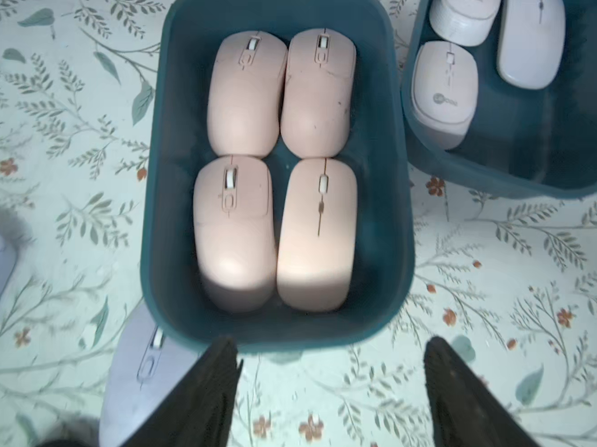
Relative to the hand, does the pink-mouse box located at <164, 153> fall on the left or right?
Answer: To grasp the pink-mouse box located at <164, 153>, the jaws have to slide left.
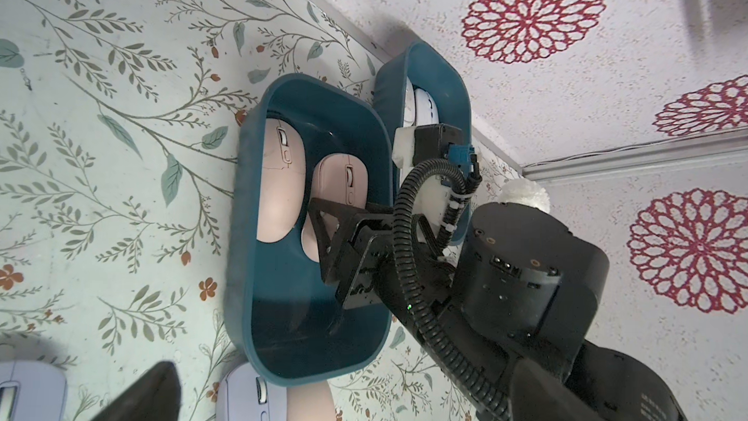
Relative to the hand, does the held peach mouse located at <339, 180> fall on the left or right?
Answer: To grasp the held peach mouse located at <339, 180>, the jaws have to slide left.
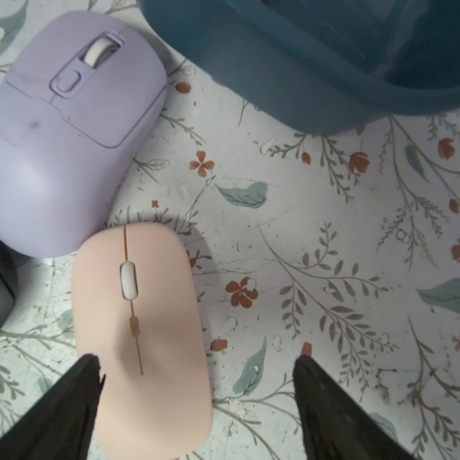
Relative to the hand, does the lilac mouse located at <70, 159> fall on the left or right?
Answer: To grasp the lilac mouse located at <70, 159>, the jaws have to slide left.
